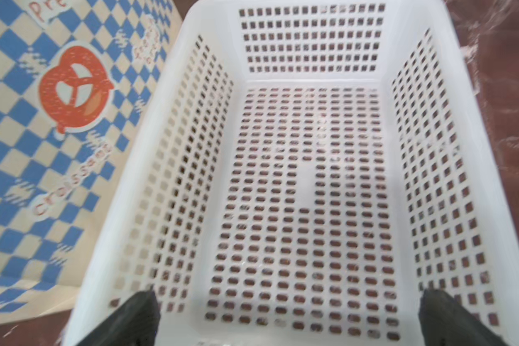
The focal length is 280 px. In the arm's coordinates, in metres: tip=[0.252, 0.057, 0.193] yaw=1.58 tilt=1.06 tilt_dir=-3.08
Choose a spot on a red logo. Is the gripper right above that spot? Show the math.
Red logo: at (76, 87)
Going straight down, the gripper lands at: (306, 329)
Gap right in the image ~ -0.152 m
Gap up in the image ~ 0.127 m
Image right, in the arm's axes = (cos(yaw), sin(yaw)) = (cos(1.58), sin(1.58)) = (-0.009, 1.000)
Image up, in the arm's axes = (-sin(yaw), cos(yaw)) = (-1.000, -0.009)
Move = gap right * image right + gap up * image up = -0.152 * (-0.009, 1.000) + 0.127 * (-1.000, -0.009) = (-0.126, -0.153) m
New position = tip + move = (0.252, 0.057) + (-0.126, -0.153) = (0.126, -0.096) m
Distance to move = sqrt((-0.126)**2 + (-0.153)**2) = 0.198 m
Lined up (within 0.02 m)? 0.198 >= 0.02, so no
